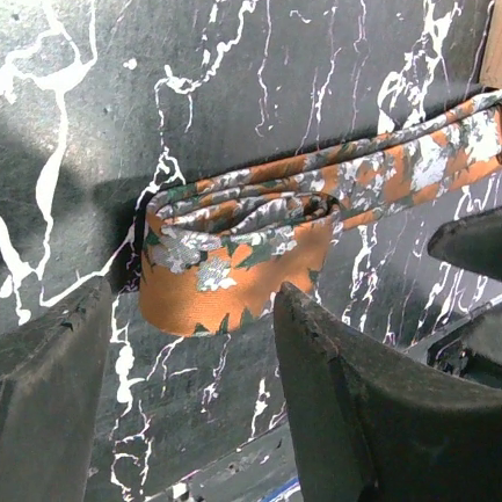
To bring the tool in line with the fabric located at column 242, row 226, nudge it right.
